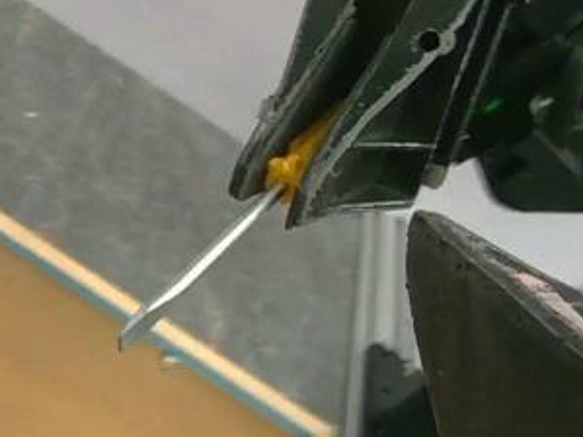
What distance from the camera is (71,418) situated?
19.91 inches

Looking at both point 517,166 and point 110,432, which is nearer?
point 517,166

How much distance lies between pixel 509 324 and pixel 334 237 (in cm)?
71.7

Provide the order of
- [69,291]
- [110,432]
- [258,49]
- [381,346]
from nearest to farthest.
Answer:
[110,432] < [69,291] < [381,346] < [258,49]

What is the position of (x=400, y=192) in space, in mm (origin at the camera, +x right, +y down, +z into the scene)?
(40, -11, 327)

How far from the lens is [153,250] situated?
655 millimetres

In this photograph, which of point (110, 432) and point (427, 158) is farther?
point (110, 432)

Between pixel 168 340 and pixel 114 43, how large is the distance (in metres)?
0.34

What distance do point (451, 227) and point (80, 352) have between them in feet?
1.46

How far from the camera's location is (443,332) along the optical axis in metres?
0.13

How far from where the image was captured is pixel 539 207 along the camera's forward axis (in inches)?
17.15

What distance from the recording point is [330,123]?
28.0 centimetres

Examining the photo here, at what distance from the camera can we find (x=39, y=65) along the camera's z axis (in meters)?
0.72

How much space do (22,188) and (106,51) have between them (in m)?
0.24

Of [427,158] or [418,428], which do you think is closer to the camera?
[427,158]

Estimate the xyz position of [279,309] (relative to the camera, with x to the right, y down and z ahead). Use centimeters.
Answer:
(-1.2, 7.3, 70.6)

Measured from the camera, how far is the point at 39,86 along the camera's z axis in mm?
699

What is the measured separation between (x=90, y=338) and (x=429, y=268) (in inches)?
17.55

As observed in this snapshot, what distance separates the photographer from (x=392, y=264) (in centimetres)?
85.3

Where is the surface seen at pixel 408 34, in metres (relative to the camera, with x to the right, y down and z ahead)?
(0.040, -0.064, 0.296)

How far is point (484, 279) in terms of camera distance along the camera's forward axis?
0.12 metres

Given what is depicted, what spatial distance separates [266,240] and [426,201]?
220 millimetres

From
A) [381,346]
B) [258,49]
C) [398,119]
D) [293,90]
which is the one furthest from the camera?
[258,49]
